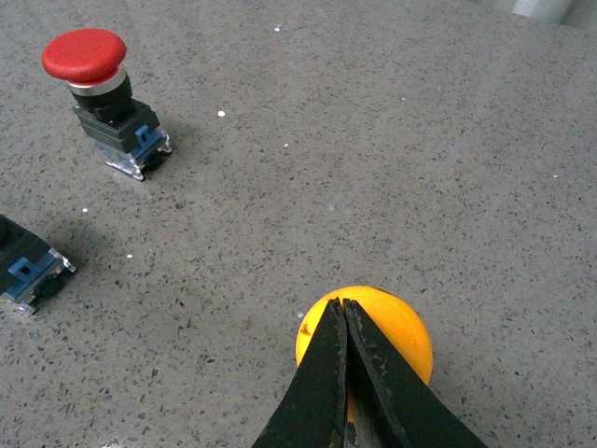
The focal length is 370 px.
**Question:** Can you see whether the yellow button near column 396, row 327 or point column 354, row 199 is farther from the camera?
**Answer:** point column 354, row 199

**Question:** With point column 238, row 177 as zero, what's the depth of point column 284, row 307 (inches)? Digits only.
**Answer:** -1.7

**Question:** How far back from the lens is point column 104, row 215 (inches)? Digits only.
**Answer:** 8.5

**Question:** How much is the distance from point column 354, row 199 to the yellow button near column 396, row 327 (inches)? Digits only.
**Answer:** 5.0

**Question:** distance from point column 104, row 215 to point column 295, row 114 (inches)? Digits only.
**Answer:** 5.5

